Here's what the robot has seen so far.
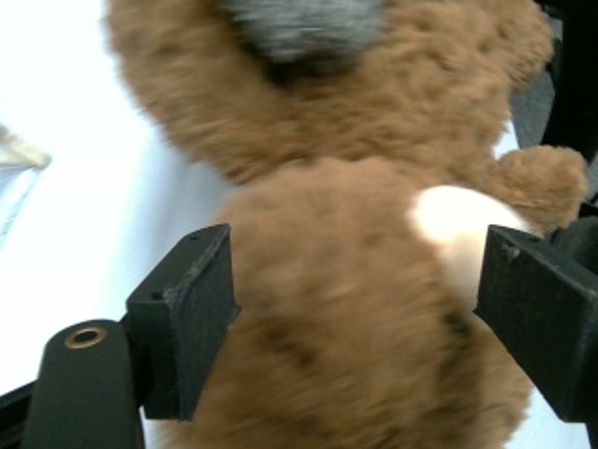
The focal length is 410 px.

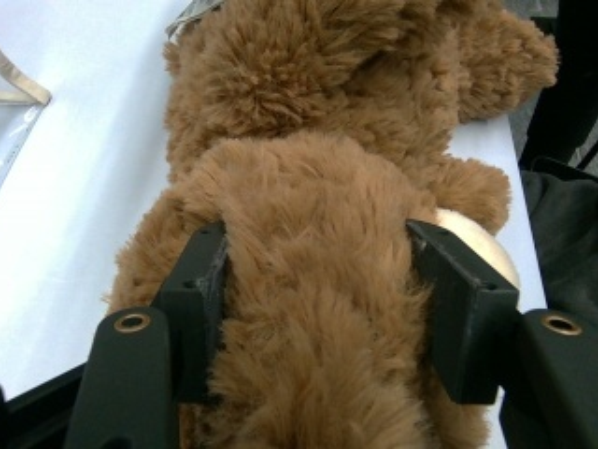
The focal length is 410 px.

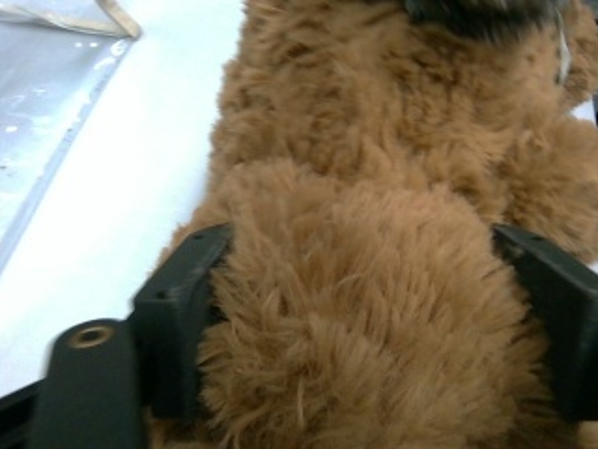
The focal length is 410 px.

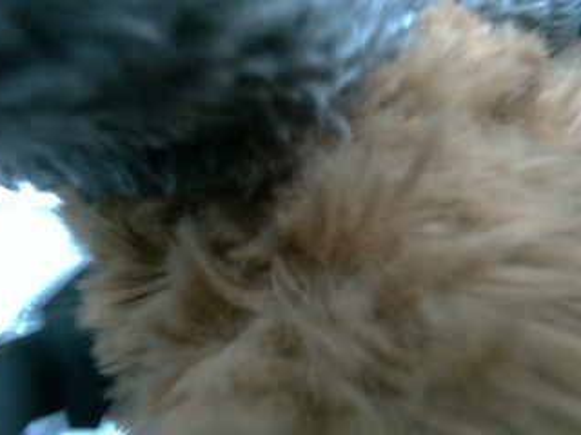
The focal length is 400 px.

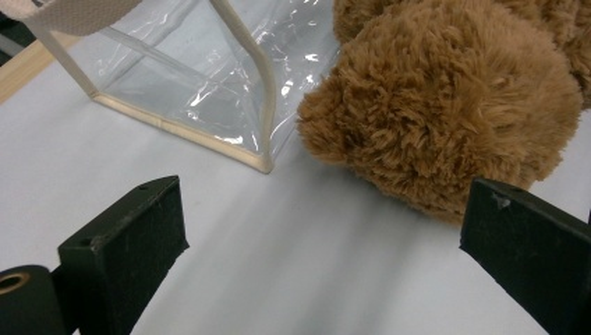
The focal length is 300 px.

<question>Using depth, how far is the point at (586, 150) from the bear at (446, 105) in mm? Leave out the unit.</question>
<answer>187</answer>
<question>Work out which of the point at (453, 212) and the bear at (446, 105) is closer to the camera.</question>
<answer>bear at (446, 105)</answer>
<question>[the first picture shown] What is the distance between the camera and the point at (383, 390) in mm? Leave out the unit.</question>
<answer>115</answer>
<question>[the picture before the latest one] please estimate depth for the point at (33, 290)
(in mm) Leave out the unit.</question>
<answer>333</answer>
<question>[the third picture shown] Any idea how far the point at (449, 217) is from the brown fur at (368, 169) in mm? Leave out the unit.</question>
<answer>41</answer>
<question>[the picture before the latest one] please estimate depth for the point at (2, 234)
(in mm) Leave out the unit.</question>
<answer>382</answer>
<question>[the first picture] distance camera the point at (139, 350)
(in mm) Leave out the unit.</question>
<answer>67</answer>
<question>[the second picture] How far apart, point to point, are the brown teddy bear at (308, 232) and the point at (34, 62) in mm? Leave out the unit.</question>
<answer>301</answer>
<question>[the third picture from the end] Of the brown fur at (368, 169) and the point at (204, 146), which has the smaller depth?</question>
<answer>brown fur at (368, 169)</answer>
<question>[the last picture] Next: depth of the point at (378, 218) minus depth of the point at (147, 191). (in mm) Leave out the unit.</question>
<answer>145</answer>
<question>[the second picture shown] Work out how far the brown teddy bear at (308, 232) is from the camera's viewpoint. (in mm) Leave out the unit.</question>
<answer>95</answer>
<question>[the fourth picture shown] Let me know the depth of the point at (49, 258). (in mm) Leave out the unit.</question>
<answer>352</answer>
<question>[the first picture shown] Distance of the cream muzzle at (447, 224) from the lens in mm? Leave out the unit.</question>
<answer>125</answer>
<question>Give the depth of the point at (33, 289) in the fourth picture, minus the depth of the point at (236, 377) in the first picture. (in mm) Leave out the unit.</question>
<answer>211</answer>
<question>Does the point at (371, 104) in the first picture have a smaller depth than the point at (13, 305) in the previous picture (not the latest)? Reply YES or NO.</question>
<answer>YES</answer>
